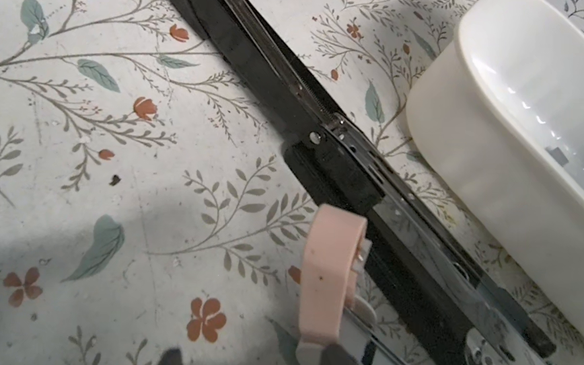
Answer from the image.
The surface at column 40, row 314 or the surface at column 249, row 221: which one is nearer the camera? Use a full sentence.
When the surface at column 40, row 314 and the surface at column 249, row 221 are compared by distance to the camera, the closer is the surface at column 40, row 314.
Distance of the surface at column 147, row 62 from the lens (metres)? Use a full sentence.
Seen from the camera, the surface at column 147, row 62 lies at a depth of 0.222 m.
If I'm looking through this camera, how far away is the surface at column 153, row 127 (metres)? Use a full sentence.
Measured from the camera, the surface at column 153, row 127 is 0.209 m away.
